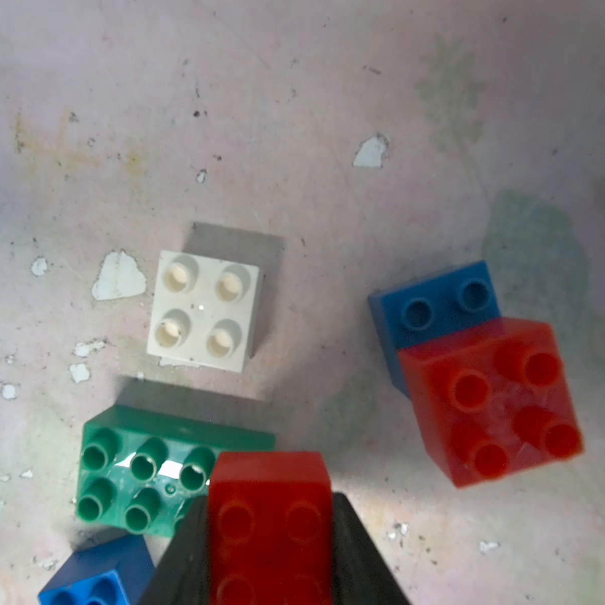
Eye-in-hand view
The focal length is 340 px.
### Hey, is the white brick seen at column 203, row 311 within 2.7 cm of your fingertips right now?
no

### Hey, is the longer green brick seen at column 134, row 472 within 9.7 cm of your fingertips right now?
yes

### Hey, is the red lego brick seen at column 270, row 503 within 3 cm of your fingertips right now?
yes

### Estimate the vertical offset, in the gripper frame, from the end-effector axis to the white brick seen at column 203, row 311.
up 3.9 cm

